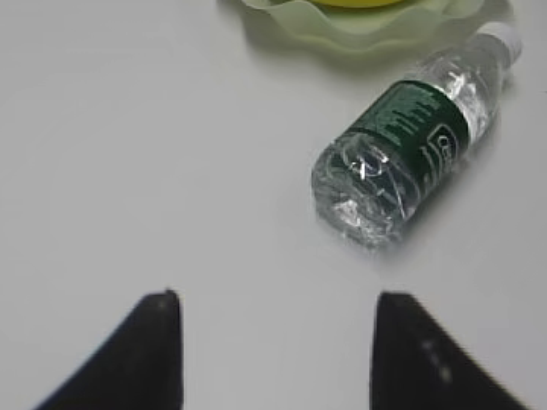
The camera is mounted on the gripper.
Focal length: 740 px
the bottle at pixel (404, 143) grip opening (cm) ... 5.5
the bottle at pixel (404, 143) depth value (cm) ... 40.0
